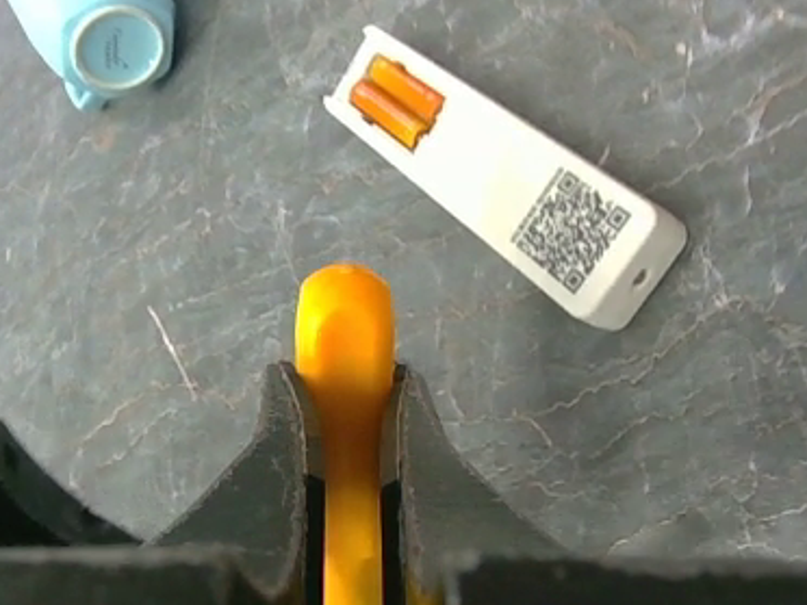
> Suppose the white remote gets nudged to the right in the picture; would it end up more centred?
no
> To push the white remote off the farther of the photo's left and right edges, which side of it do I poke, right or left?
right
